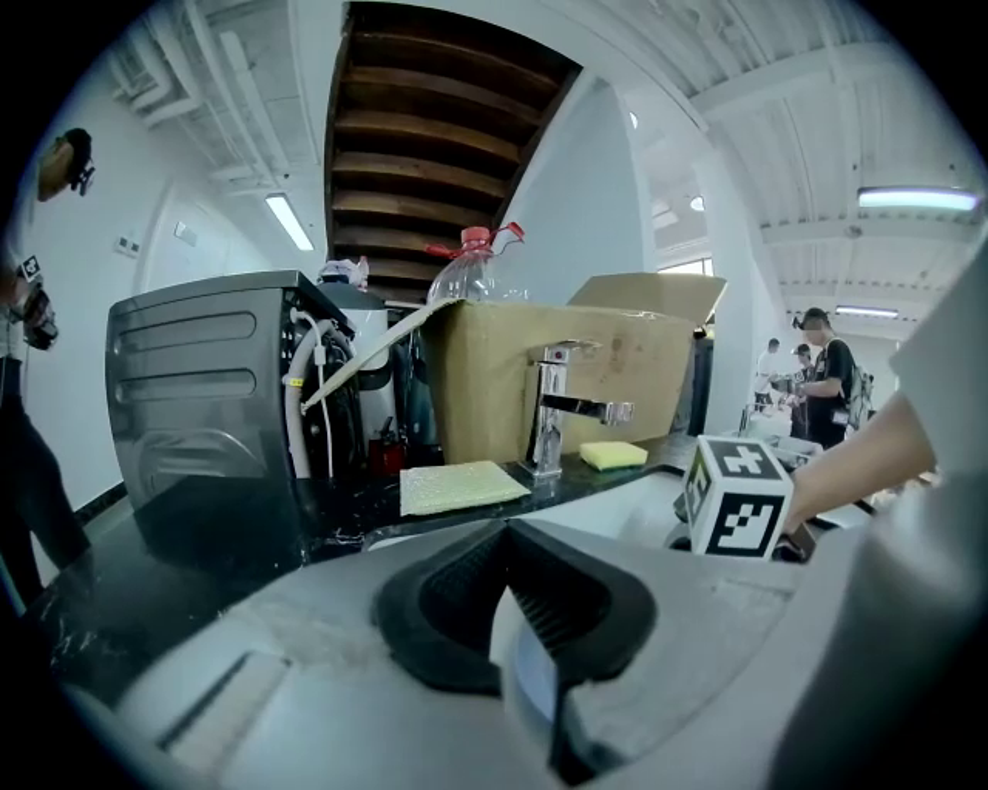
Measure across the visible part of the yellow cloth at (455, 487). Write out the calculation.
Actual size ≈ 12.7 cm
Edges: (399, 494), (518, 481)
Size in pixels = sqrt((518 - 399)^2 + (494 - 481)^2) = 120 px
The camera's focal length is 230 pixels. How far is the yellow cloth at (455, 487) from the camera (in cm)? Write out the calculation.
Distance from the camera = focal length * actual size / size in pixels = 230 * 12.7 / 120 = 24.3 cm
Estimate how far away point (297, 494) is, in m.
0.198
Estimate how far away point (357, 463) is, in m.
0.683
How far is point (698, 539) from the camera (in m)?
0.124
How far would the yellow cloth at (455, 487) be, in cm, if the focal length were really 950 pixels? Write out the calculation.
Distance from the camera = focal length * actual size / size in pixels = 950 * 12.7 / 120 = 100.5 cm
